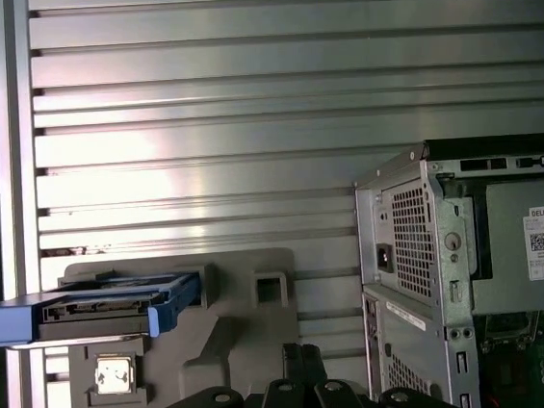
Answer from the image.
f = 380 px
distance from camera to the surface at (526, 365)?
35.1cm
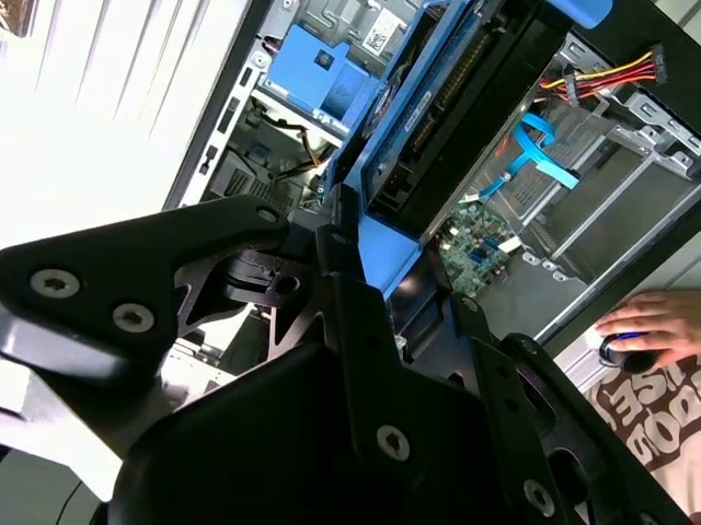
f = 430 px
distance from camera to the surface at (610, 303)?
36.3cm
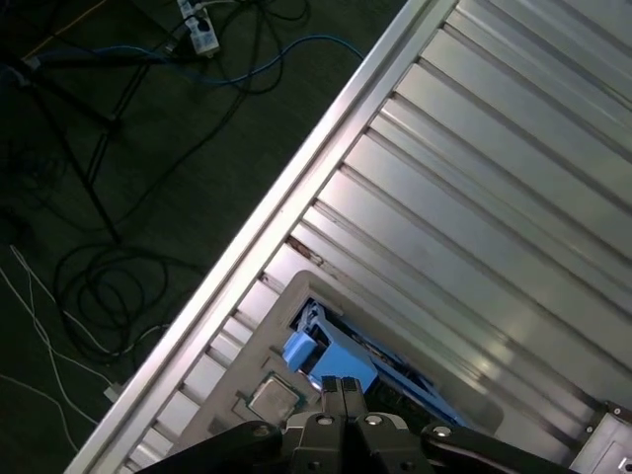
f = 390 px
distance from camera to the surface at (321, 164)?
34.8cm
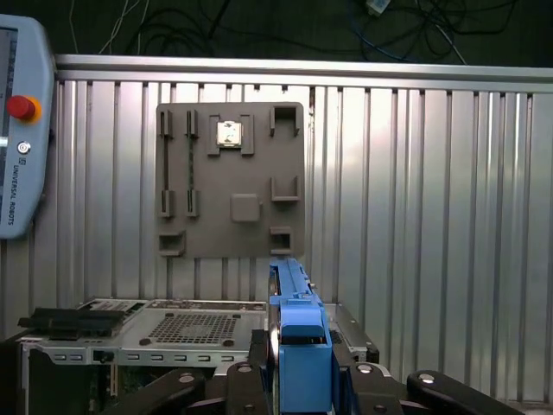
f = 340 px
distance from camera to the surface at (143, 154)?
48.8cm
